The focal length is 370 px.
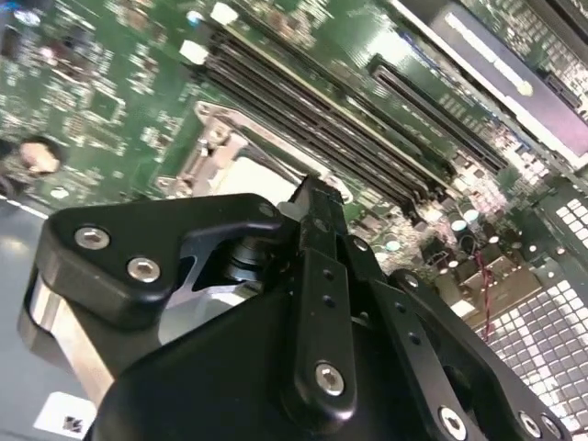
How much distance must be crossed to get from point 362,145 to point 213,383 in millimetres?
163

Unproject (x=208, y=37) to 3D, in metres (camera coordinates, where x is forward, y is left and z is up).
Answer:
(0.156, 0.036, 0.078)

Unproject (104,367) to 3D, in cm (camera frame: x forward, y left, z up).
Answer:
(6.3, 3.3, -2.6)

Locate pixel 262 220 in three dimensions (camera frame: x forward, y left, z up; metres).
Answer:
(0.110, 0.009, -0.001)

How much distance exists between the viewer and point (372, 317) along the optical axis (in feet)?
0.313

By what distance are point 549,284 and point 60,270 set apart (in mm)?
241

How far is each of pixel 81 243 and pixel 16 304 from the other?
16.8 cm

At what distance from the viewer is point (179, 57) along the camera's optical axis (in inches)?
7.00

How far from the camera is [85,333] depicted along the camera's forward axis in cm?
6.6

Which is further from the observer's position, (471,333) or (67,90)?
(67,90)

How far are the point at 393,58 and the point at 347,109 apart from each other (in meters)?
0.032

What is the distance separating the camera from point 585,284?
191 millimetres

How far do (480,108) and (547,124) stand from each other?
76 millimetres

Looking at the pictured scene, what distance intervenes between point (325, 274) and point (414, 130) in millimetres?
128

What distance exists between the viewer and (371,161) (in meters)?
0.205

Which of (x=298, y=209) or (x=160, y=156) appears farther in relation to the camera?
(x=160, y=156)

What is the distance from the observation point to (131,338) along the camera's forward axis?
70 millimetres

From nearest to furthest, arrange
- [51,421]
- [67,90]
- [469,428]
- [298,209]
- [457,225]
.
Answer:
[469,428], [298,209], [51,421], [67,90], [457,225]

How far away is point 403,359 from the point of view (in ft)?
0.253

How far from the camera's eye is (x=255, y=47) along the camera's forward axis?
170 millimetres

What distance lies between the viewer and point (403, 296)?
0.335 ft

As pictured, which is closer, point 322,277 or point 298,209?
point 322,277

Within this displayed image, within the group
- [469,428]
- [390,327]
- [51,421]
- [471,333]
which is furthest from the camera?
[51,421]
